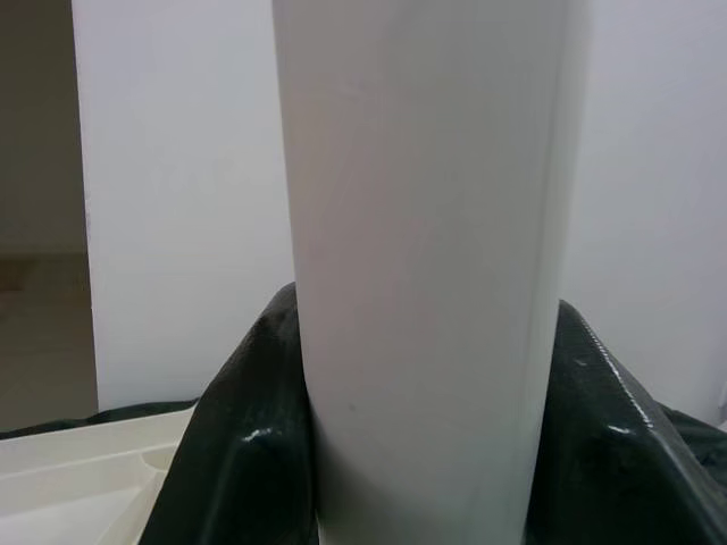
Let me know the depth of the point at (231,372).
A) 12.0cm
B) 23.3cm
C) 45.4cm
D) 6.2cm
D)
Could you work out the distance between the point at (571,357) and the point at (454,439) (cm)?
2.1cm
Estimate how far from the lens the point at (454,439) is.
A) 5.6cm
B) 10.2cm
A)
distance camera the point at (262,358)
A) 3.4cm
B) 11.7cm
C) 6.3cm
C)
